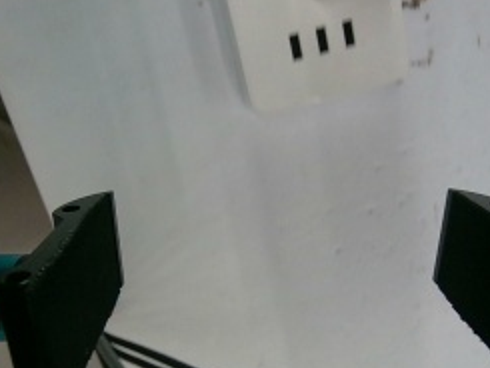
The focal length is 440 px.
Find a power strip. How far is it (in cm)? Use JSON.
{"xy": [317, 25], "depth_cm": 21.7}
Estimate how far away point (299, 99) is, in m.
0.228
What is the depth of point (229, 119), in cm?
25.6
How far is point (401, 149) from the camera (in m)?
0.269
